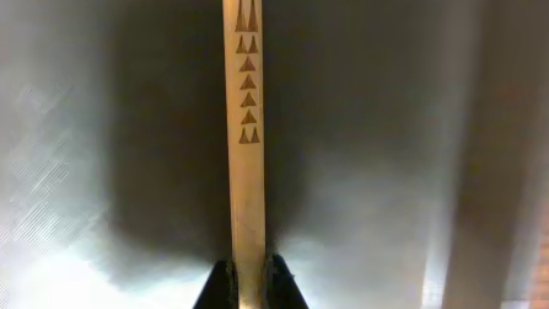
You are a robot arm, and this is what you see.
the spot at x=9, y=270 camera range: 0.099 m
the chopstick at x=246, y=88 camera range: 0.092 m
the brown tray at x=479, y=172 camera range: 0.108 m
